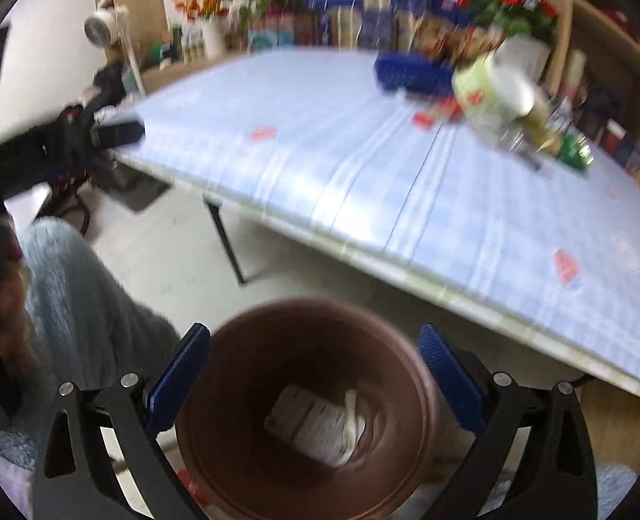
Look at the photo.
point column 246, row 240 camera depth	78 centimetres
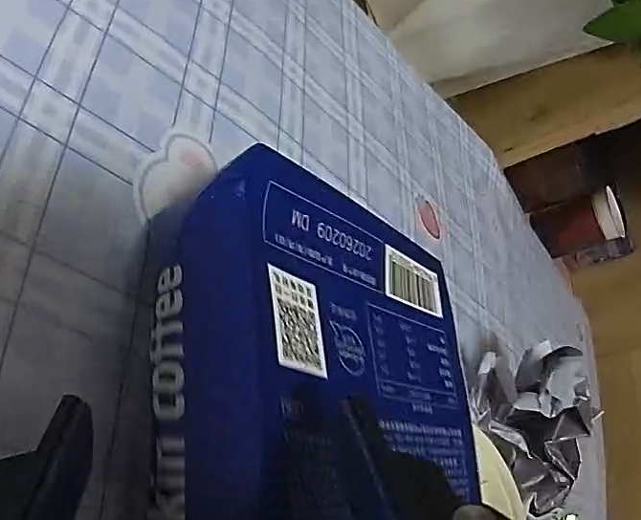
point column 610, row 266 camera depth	82 centimetres
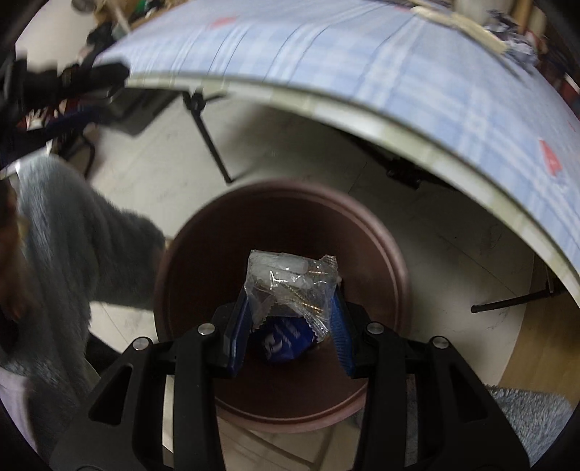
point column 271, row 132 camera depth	70 centimetres
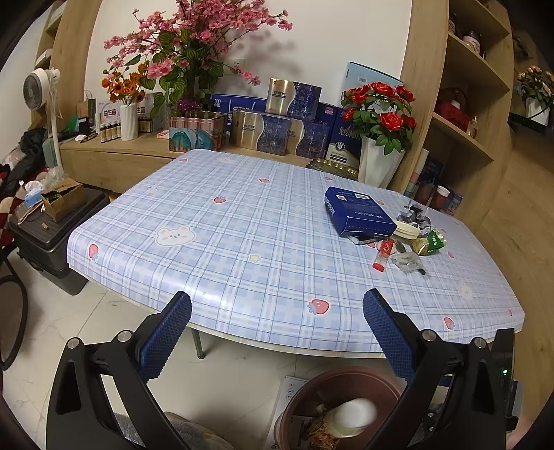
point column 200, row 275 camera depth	27 centimetres
